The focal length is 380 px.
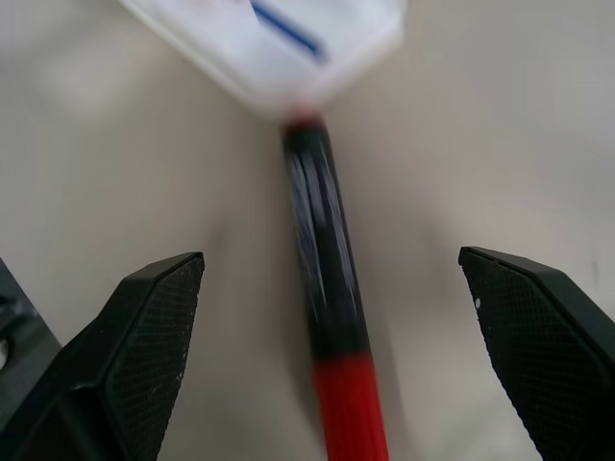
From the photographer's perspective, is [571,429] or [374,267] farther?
[374,267]

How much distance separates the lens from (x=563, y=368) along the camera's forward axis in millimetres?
62

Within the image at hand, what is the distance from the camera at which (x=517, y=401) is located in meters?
0.075

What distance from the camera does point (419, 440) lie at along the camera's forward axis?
110 millimetres

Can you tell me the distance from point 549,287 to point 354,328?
0.194ft

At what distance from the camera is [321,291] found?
0.393 ft

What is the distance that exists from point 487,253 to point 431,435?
0.058 metres

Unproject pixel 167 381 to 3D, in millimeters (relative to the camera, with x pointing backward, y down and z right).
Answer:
(-75, 30, -26)

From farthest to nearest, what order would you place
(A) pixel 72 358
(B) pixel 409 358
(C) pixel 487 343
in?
(B) pixel 409 358 > (C) pixel 487 343 > (A) pixel 72 358

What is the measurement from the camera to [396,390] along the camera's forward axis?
11.8 cm

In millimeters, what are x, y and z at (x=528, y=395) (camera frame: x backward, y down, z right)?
(-71, 31, 43)

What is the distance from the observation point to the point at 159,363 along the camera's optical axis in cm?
7.0

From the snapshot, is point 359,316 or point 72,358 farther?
point 359,316

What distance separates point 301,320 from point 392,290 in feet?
0.108

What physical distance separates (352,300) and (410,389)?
0.033 metres

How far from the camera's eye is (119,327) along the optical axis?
0.202 ft

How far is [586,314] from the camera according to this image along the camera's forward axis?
63 millimetres

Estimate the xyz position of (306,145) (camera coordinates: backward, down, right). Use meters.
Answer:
(-0.134, -0.030, 0.002)

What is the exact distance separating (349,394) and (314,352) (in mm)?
15

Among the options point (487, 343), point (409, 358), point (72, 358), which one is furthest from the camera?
point (409, 358)

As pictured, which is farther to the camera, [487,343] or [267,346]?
[267,346]

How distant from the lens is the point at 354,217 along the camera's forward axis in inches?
5.50

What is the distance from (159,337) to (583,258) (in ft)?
0.438
